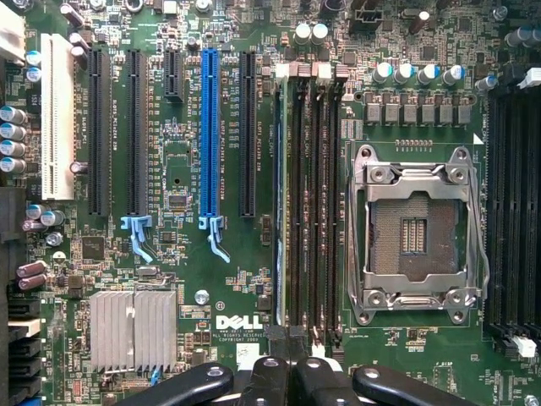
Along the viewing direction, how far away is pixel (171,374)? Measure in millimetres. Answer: 188 mm.
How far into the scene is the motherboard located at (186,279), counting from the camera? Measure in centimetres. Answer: 18.9 cm.
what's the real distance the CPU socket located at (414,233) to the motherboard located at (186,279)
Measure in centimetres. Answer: 13.3 cm.
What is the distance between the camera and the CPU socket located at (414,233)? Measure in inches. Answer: 7.5 in.
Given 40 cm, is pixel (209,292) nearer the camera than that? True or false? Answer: True.
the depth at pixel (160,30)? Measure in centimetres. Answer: 18.6 cm.
